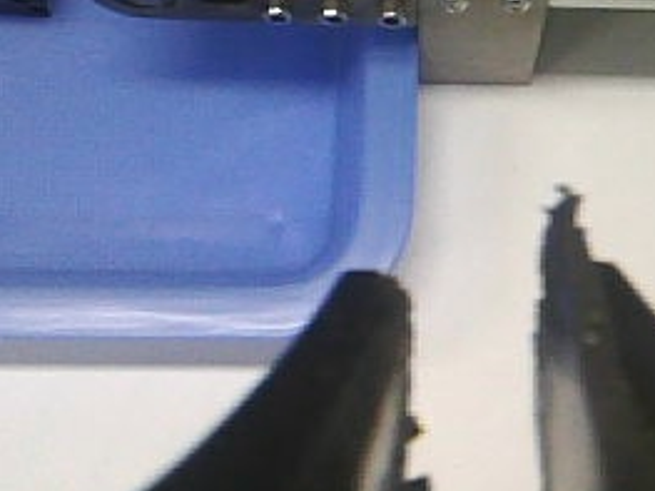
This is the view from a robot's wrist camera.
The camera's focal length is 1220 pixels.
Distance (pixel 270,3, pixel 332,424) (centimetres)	22.5
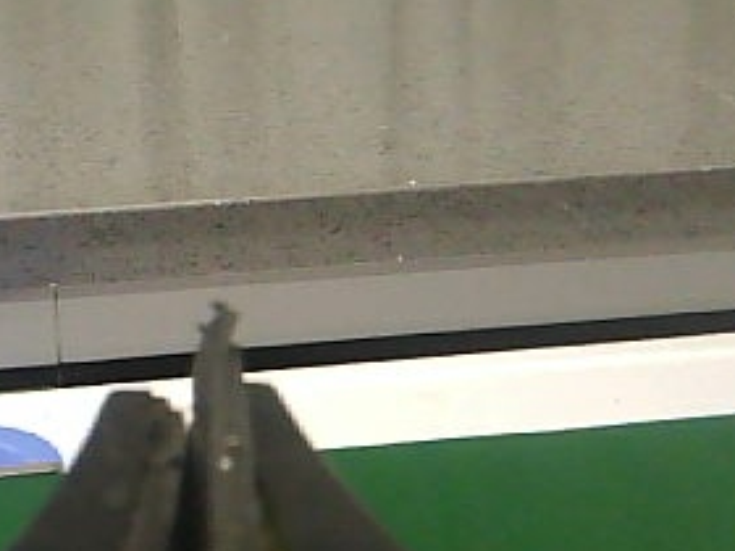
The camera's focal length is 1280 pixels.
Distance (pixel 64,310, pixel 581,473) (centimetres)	27.5
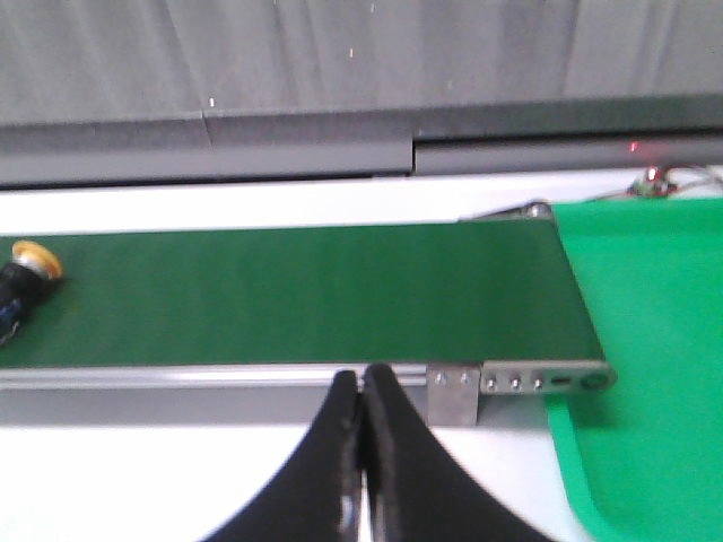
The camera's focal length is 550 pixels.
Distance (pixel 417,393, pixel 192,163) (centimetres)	38.9
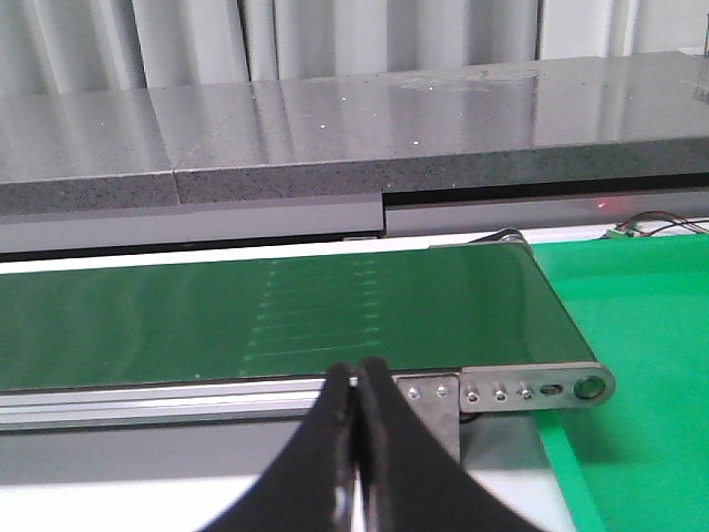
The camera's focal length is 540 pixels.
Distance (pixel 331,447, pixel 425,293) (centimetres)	29.1
